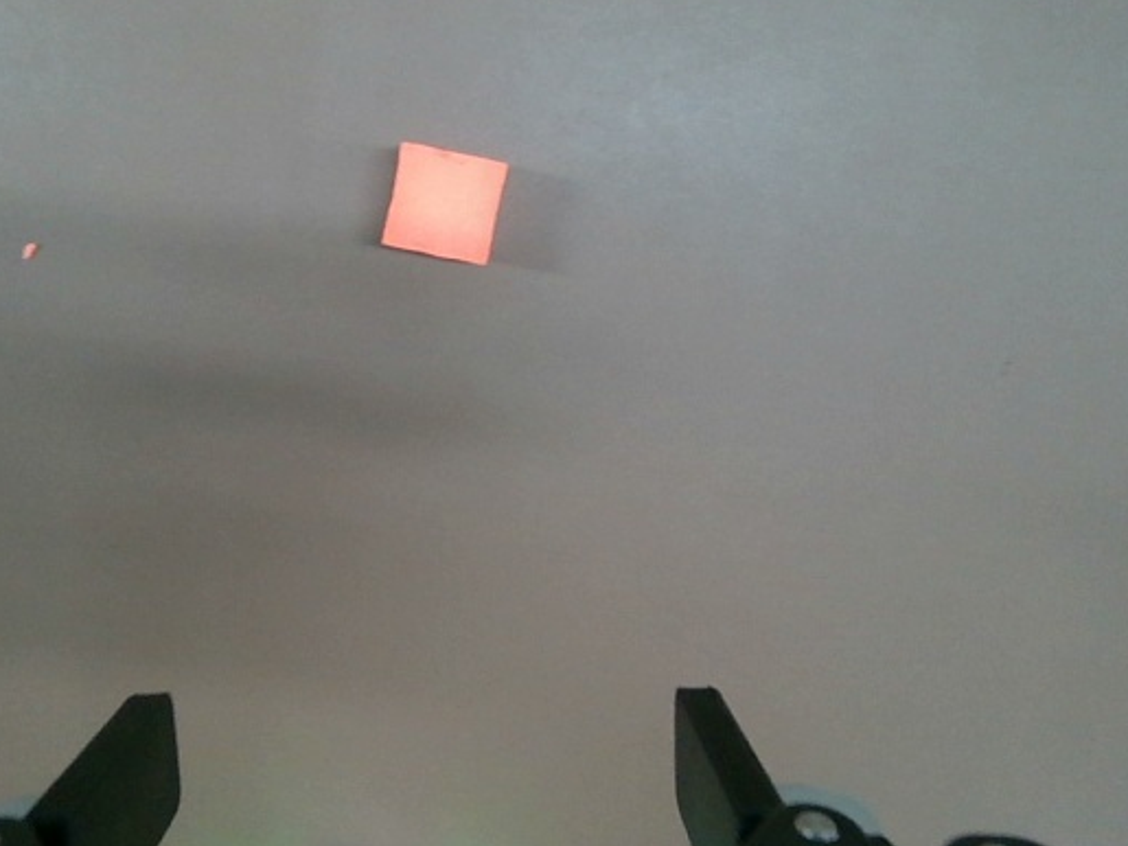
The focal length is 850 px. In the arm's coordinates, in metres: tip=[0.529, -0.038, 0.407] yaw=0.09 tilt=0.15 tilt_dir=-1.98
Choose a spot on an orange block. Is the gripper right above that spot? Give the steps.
Orange block: pixel (445, 202)
Where the gripper would land: (506, 328)
Offset right in the image: about -0.034 m
Offset up in the image: about 0.083 m
Image right, in the arm's axes = (cos(yaw), sin(yaw)) = (cos(0.09), sin(0.09)) = (0.996, 0.090)
Image up, in the arm's axes = (-sin(yaw), cos(yaw)) = (-0.090, 0.996)
Move = offset right * image right + offset up * image up = -0.034 * (0.996, 0.090) + 0.083 * (-0.090, 0.996) = (-0.041, 0.080) m
New position = tip + move = (0.529, -0.038) + (-0.041, 0.080) = (0.488, 0.042) m
Distance to move = sqrt((-0.041)^2 + 0.080^2) = 0.090 m
Lined up (within 0.02 m)? 0.090 >= 0.02, so no
